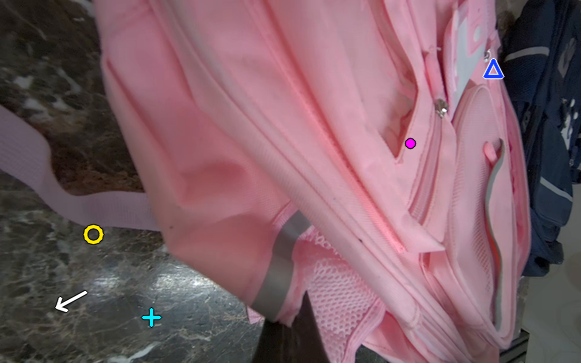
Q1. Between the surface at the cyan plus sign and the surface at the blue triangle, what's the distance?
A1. 39.5 centimeters

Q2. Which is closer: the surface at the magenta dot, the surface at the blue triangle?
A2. The surface at the magenta dot

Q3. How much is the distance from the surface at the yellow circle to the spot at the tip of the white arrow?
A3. 4.2 centimeters

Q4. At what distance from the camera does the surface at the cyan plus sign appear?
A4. 13.6 centimeters

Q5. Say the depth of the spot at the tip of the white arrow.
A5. 11.5 centimeters

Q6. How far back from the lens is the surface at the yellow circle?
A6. 12.0 centimeters

